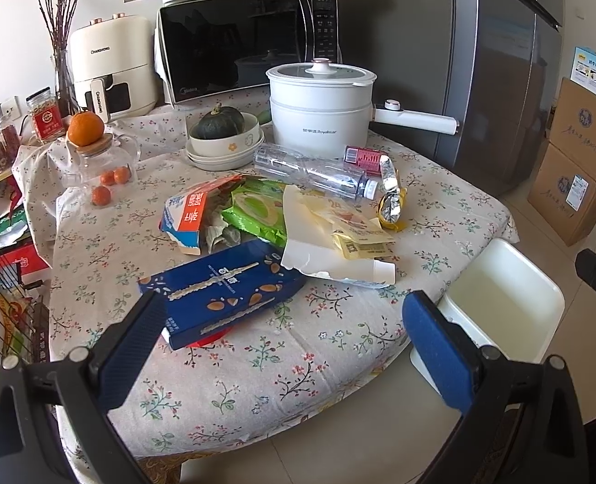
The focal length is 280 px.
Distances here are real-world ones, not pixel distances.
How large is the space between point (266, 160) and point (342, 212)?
0.592ft

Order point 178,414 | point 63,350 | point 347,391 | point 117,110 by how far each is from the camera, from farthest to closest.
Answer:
point 117,110 → point 347,391 → point 63,350 → point 178,414

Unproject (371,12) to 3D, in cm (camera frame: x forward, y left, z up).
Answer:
(63.0, -24.1, 69.3)

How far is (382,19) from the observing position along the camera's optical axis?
0.608m

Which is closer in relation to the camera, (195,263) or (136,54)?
(195,263)

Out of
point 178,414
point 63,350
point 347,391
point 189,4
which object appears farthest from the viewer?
point 189,4

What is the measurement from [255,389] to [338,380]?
9.1 centimetres

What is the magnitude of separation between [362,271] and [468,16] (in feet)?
1.988

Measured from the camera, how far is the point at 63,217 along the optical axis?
0.442 metres

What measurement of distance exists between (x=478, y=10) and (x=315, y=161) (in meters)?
0.520

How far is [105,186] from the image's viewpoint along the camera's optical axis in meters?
0.518

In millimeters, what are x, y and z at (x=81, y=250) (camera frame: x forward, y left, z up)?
(383, 373, -25)

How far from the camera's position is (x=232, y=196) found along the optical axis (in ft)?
1.186

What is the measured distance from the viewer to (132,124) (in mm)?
570

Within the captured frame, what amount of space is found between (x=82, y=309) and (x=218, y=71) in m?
0.575

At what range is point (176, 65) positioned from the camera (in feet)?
1.621

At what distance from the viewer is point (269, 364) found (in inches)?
10.79

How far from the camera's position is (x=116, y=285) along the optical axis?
0.338m

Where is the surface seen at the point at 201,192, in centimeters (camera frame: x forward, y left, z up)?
(37.2, 13.5, 6.8)

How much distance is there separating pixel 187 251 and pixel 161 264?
0.147 ft

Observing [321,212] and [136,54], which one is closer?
[321,212]

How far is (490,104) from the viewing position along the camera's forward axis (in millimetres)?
553

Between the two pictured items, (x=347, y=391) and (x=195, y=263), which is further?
(x=347, y=391)
